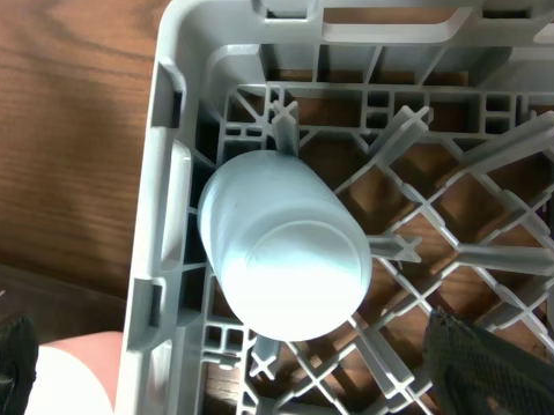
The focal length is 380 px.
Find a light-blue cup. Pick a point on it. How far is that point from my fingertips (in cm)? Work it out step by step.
Where the fingertips would meet: at (232, 343), depth: about 9.5 cm
Light-blue cup: at (286, 259), depth: about 13.6 cm
Forward = object depth - fingertip depth = 13.6 - 9.5 = 4.1 cm
Right of the fingertips: about 1.9 cm
Down from the fingertips: about -1.5 cm
Straight-line distance = sqrt(forward^2 + right^2 + down^2) = sqrt(4.1^2 + 1.9^2 + (-1.5)^2) = 4.8 cm
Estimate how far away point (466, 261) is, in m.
0.202
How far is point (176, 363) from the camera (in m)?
0.196
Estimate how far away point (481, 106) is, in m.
0.215
